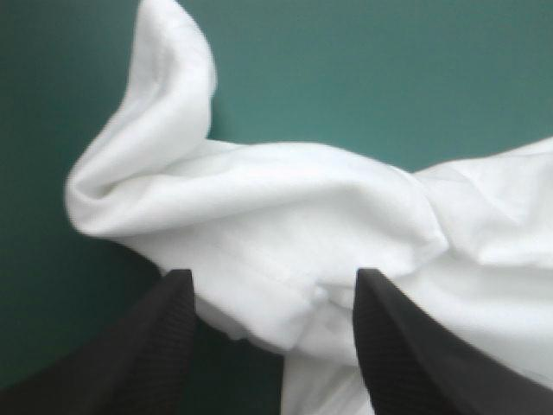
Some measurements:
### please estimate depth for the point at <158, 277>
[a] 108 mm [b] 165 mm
b

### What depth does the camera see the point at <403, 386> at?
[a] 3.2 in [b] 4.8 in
a

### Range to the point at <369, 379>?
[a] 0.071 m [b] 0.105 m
b

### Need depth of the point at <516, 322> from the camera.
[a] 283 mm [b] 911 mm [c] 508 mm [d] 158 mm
d

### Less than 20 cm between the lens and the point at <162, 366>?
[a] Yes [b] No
a

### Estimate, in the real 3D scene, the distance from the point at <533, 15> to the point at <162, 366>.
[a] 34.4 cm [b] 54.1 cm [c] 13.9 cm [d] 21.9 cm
d

